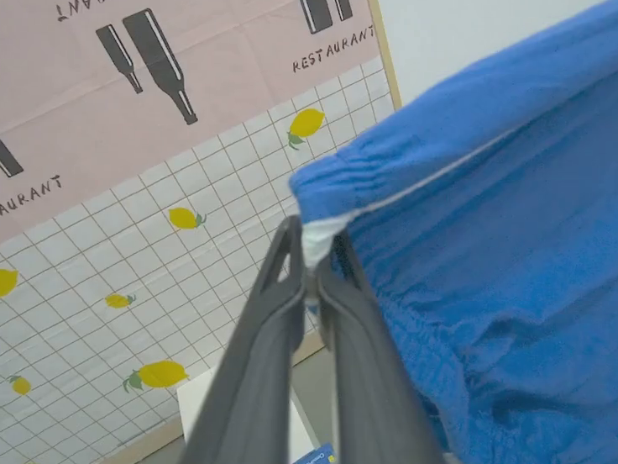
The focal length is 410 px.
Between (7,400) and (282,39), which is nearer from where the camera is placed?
(282,39)

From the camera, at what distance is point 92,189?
2.073ft

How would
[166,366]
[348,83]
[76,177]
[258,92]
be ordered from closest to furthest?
[76,177] → [258,92] → [348,83] → [166,366]

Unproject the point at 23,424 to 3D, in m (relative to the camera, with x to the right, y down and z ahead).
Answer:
(-0.545, 0.370, 0.777)

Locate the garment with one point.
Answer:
(564, 247)

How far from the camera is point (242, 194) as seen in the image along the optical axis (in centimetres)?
74.7

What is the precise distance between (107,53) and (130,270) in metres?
0.365

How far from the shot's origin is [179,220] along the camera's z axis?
2.358ft

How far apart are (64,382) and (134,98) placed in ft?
1.810

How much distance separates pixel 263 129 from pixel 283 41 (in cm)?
15.1

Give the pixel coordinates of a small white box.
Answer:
(297, 423)

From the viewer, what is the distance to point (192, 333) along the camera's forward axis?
2.770 ft

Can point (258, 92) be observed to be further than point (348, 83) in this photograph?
No

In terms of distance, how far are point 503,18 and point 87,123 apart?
83.0 cm

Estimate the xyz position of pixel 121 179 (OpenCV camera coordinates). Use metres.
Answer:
(-0.302, -0.085, 0.643)

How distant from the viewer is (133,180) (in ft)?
2.140

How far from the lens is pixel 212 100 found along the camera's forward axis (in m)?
0.648

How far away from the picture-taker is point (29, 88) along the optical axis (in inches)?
21.06

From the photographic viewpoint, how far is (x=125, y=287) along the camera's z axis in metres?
0.734
